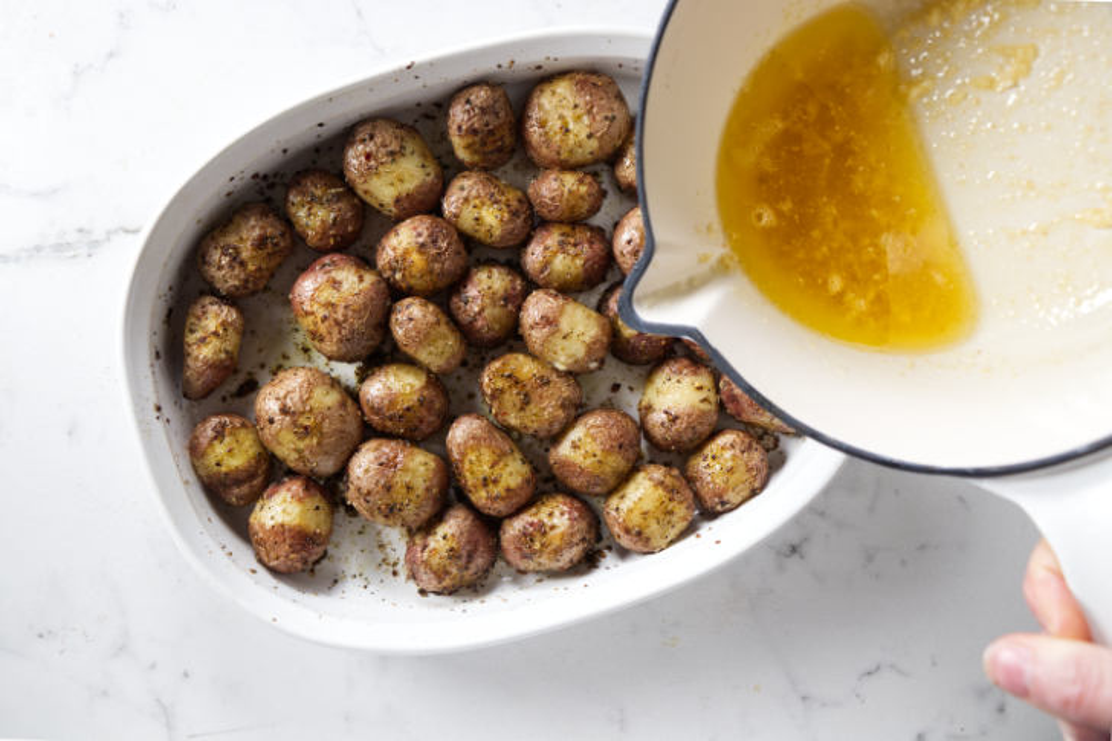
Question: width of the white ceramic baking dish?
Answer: 242 millimeters

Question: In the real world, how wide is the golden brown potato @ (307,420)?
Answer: 48 millimeters

